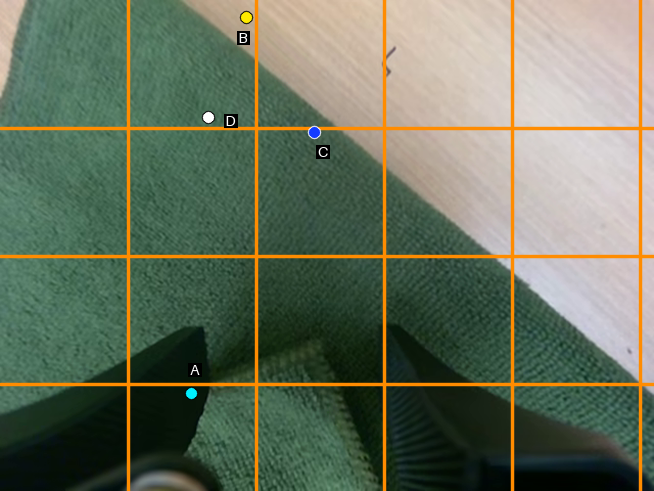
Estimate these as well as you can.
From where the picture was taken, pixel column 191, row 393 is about 4.3 inches away.
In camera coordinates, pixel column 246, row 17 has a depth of 5.3 inches.
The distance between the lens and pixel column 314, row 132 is 4.8 inches.
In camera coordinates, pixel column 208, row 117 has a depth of 5.1 inches.
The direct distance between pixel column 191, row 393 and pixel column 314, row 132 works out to 3.3 inches.
